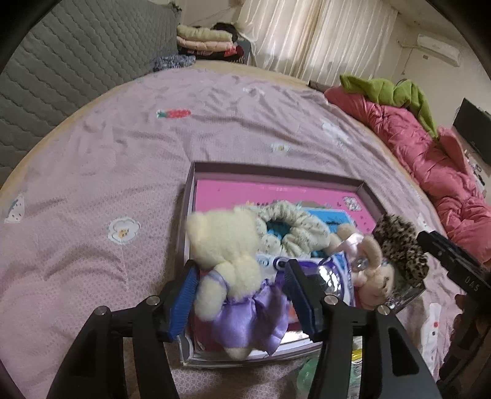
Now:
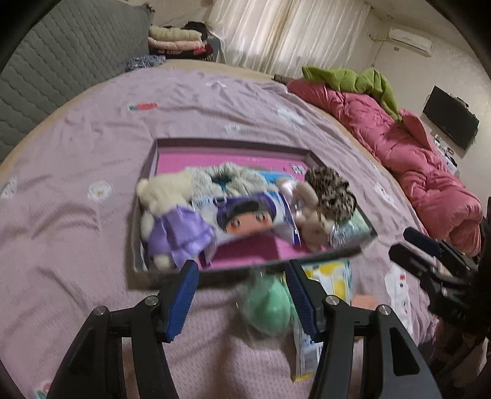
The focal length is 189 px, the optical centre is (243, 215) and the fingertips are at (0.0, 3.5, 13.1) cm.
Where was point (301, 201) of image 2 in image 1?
[365, 260]
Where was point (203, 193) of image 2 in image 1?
[259, 249]
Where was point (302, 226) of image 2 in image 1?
[361, 287]
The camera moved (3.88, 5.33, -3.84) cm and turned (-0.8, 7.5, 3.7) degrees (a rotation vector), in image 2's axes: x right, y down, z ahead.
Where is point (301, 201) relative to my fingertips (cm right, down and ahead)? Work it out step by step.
Match in image 1: (365, 260)
Lens distortion: too large to triangulate
Estimated depth ≈ 21.9 cm
Right of the camera ≈ 6.9 cm
Down from the camera ≈ -1.6 cm
Offset = (right, down, depth) − fingertips = (6.9, -1.6, 21.9) − (0.0, 3.5, 13.1) = (6.9, -5.1, 8.8) cm
Between the fingers? no
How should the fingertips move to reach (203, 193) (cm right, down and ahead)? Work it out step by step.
Match in image 1: (259, 249)
Lens distortion: small
With the camera's turn undone = (259, 249) rotated by (0.8, -7.5, -3.7) degrees = (236, 246)
Disparity in y = 246 − 193 = 53 px
Pixels from centre = 246 − 215 = 31 px
Depth = (focal length × move down − pixels from centre × move ahead) / disparity = (189 × 5.33 − 31 × (-3.84)) / 53 = (1007.37 − (-119.04)) / 53 = 1126.41 / 53 = 21.3 cm
Right of the camera = (x − centre x) × depth / focal length = (203 − 243) × 21.3 / 189 = -4.5 cm
Down from the camera = (y − centre y) × depth / focal length = (193 − 215) × 21.3 / 189 = -2.5 cm
Offset = (right, down, depth) − fingertips = (-4.5, -2.5, 21.3) − (0.0, 3.5, 13.1) = (-4.5, -6.0, 8.2) cm
Between the fingers? no
